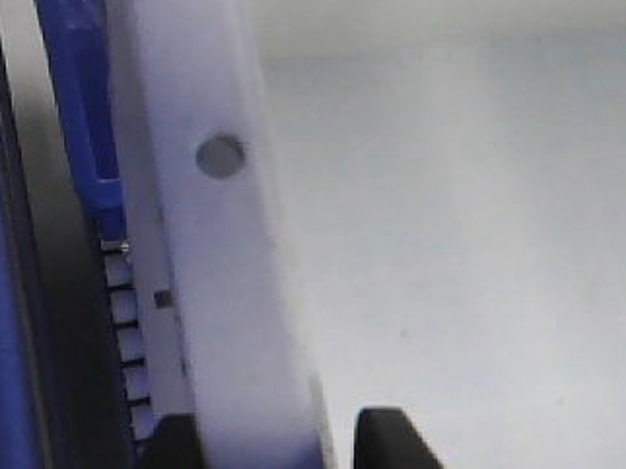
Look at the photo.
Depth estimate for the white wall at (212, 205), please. 112 millimetres.
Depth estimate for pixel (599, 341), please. 336 millimetres.
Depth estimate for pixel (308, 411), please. 109 millimetres.
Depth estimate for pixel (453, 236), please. 341 millimetres.
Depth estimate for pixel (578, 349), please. 334 millimetres.
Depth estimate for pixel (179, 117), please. 113 millimetres.
